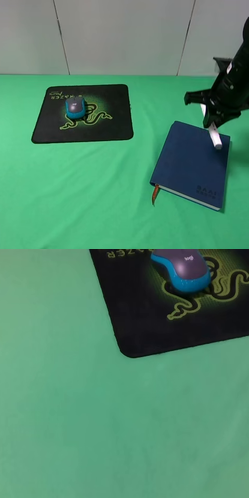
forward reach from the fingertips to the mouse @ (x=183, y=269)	40 cm
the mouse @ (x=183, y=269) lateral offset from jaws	right: 10 cm
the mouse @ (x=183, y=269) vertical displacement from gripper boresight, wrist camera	up: 4 cm
